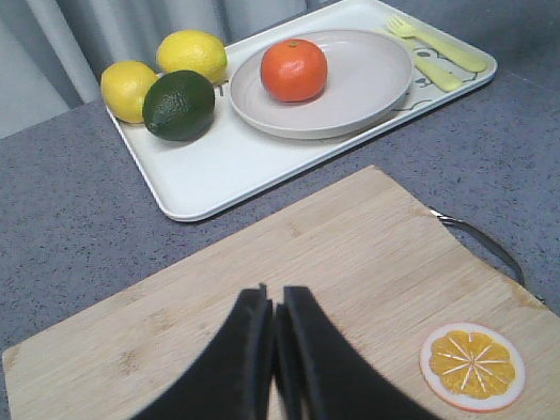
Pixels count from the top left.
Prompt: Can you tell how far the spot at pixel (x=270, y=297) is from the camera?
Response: I'd estimate 38.0 centimeters.

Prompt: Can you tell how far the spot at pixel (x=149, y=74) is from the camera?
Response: I'd estimate 56.5 centimeters.

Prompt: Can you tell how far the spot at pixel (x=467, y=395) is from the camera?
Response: I'd estimate 30.6 centimeters.

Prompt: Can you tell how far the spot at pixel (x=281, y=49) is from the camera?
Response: I'd estimate 54.0 centimeters.

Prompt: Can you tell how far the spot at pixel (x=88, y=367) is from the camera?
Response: I'd estimate 36.1 centimeters.

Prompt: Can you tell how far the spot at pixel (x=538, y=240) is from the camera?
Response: I'd estimate 39.7 centimeters.

